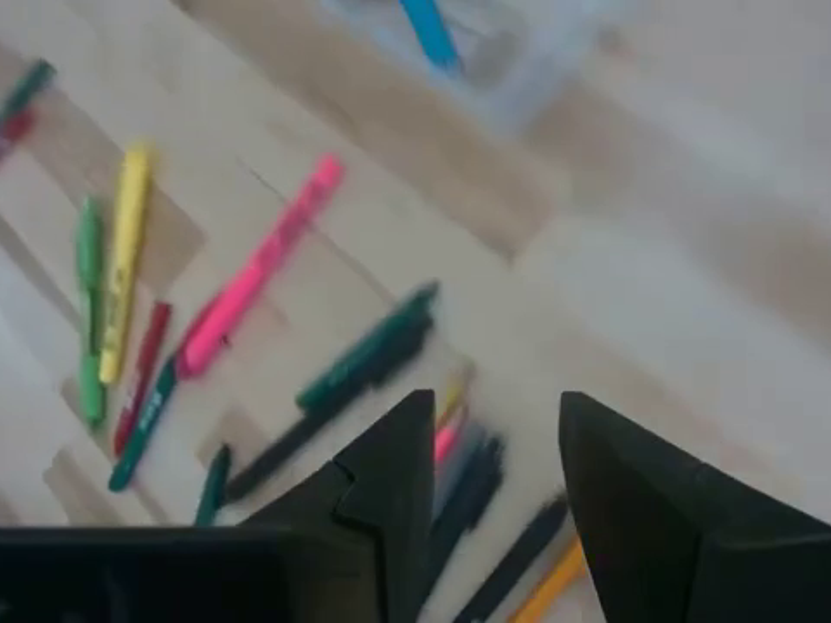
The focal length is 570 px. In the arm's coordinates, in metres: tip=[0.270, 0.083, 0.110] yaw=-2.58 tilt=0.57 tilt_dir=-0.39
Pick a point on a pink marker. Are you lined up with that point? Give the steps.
Pink marker: at (262, 269)
Spot straight below the gripper: (581, 391)
Gap right in the image ≈ -0.156 m
Gap up in the image ≈ 0.058 m
Image right, in the arm's axes = (cos(yaw), sin(yaw)) = (cos(-2.58), sin(-2.58)) = (-0.846, -0.533)
Image up, in the arm's axes = (-sin(yaw), cos(yaw)) = (0.533, -0.846)
Move = gap right × image right + gap up × image up = -0.156 × (-0.846, -0.533) + 0.058 × (0.533, -0.846) = (0.163, 0.034) m
New position = tip + move = (0.270, 0.083) + (0.163, 0.034) = (0.433, 0.117) m
Distance to move = √(0.163² + 0.034²) = 0.167 m
Lined up (within 0.02 m)? 0.167 ≥ 0.02, so no
